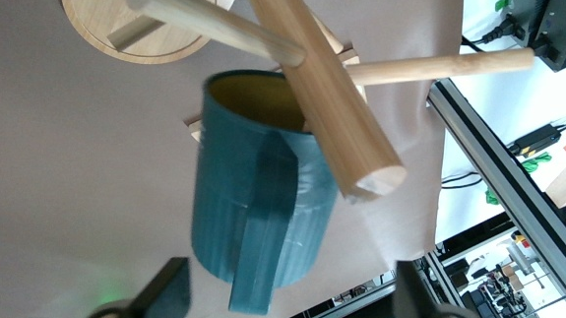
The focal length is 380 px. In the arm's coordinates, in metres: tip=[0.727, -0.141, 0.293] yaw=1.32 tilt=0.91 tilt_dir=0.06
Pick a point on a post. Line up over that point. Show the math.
Post: pixel (329, 96)
Spot straight below the gripper: (277, 243)
Offset right in the picture ≈ 0.035 m
Offset up in the picture ≈ 0.063 m
Picture right, in the arm's axes = (cos(yaw), sin(yaw)) = (cos(1.32), sin(1.32)) = (0.248, 0.969)
Picture up, in the arm's axes = (-sin(yaw), cos(yaw)) = (-0.969, 0.248)
Move = offset right × picture right + offset up × picture up = 0.035 × (0.248, 0.969) + 0.063 × (-0.969, 0.248) = (-0.052, 0.050) m
Goal = tip + move = (0.727, -0.141) + (-0.052, 0.050) = (0.675, -0.091) m
Distance to move = √((-0.052)² + 0.050²) = 0.072 m
Lined up already (within 0.02 m)? 0.072 ≥ 0.02, so no
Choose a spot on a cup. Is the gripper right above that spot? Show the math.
Cup: pixel (257, 189)
Spot straight below the gripper: (277, 243)
Offset right in the picture ≈ -0.001 m
Offset up in the picture ≈ 0.042 m
Picture right, in the arm's axes = (cos(yaw), sin(yaw)) = (cos(1.32), sin(1.32)) = (0.248, 0.969)
Picture up, in the arm's axes = (-sin(yaw), cos(yaw)) = (-0.969, 0.248)
Move = offset right × picture right + offset up × picture up = -0.001 × (0.248, 0.969) + 0.042 × (-0.969, 0.248) = (-0.041, 0.009) m
Goal = tip + move = (0.727, -0.141) + (-0.041, 0.009) = (0.686, -0.132) m
Distance to move = √((-0.041)² + 0.009²) = 0.042 m
Lined up (within 0.02 m)? 0.042 ≥ 0.02, so no
